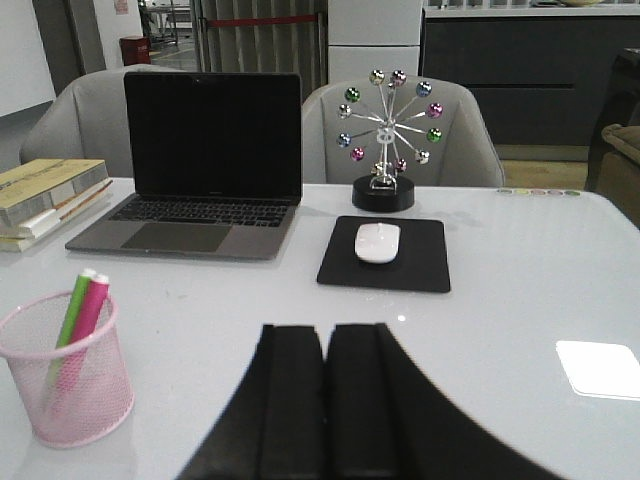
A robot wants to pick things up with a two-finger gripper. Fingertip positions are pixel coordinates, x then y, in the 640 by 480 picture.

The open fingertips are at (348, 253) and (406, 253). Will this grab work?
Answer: Yes

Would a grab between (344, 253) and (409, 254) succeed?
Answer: Yes

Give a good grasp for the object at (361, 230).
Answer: [[348, 247], [405, 251]]

